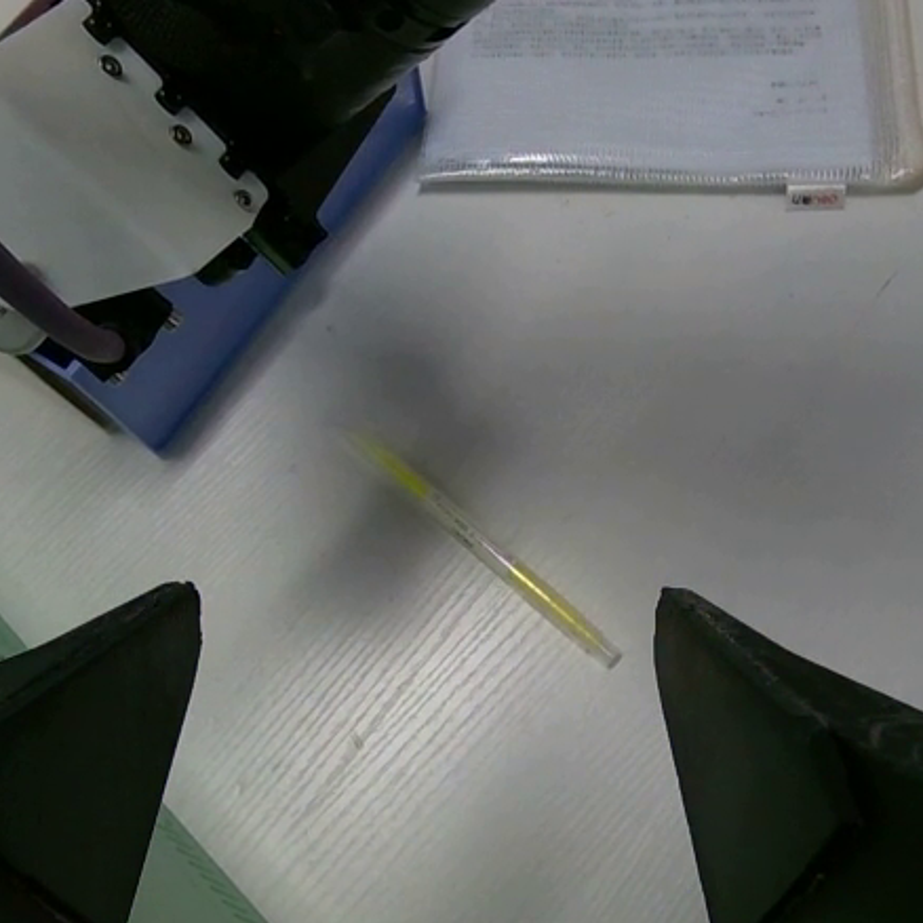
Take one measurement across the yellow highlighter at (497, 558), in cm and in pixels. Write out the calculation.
Real size ≈ 15.0 cm
Edges: (351, 432), (616, 660)
Size in the image = √((616 - 351)² + (660 - 432)²) = 350 px
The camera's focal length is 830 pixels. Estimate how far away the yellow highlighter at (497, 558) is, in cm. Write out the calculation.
Distance from the camera = focal length × real size / size in the image = 830 × 15.0 / 350 = 35.6 cm
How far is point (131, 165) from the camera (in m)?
0.182
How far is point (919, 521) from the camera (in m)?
0.328
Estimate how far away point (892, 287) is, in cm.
36.4
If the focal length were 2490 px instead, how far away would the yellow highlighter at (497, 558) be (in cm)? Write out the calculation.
Distance from the camera = focal length × real size / size in the image = 2490 × 15.0 / 350 = 106.7 cm
